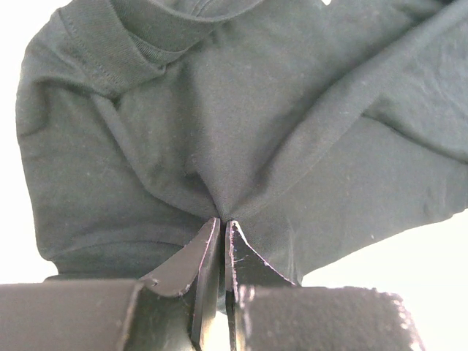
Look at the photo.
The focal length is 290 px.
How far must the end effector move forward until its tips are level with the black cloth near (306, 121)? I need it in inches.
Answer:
Roughly 4 inches.
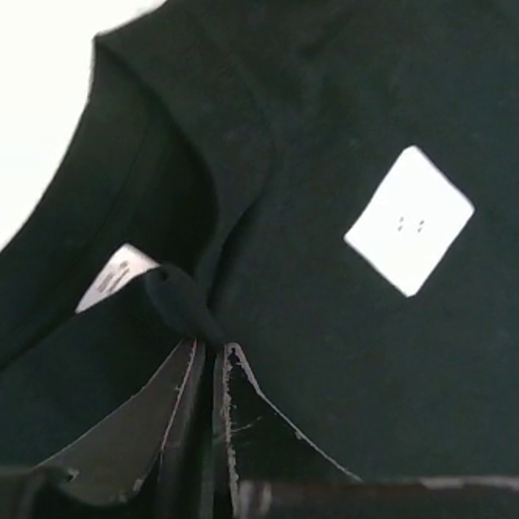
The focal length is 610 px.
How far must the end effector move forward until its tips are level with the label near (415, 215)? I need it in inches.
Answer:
Roughly 4 inches.
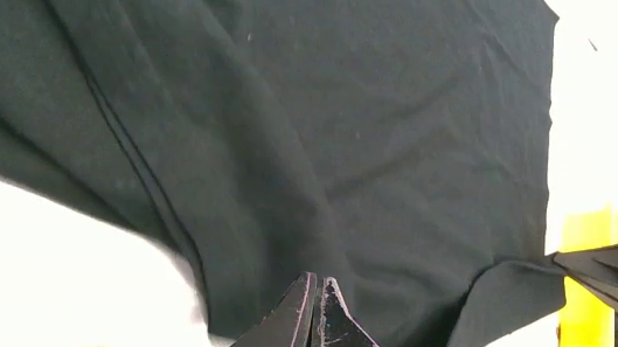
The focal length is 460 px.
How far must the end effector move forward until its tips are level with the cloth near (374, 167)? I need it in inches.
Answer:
Roughly 5 inches.
